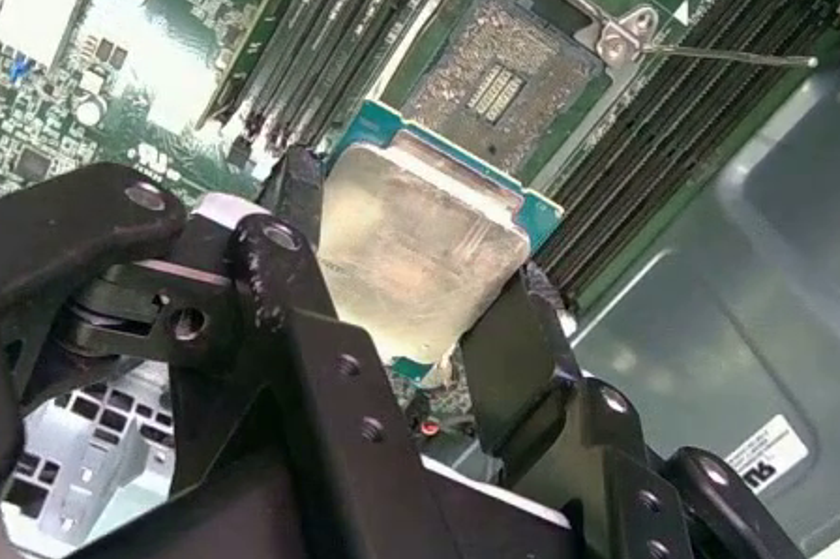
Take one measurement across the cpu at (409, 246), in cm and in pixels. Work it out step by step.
Real span ≈ 4.1 cm
Endpoints: (322, 192), (493, 298)
Span in pixels = √((493 - 322)² + (298 - 192)²) = 201 px
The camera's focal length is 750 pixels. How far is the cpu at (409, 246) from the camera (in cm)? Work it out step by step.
Depth = focal length × real span / span in pixels = 750 × 4.1 / 201 = 15.3 cm
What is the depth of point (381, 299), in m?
0.15
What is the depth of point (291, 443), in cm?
7.9
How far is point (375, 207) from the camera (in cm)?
14.0
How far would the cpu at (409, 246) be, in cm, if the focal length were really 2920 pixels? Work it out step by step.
Depth = focal length × real span / span in pixels = 2920 × 4.1 / 201 = 59.6 cm
